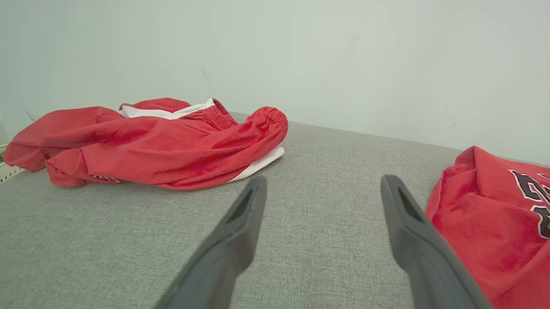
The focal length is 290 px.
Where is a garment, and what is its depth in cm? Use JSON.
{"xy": [169, 144], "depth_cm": 27.3}
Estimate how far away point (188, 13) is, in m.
0.565
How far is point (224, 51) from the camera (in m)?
0.592
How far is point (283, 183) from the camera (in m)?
0.298
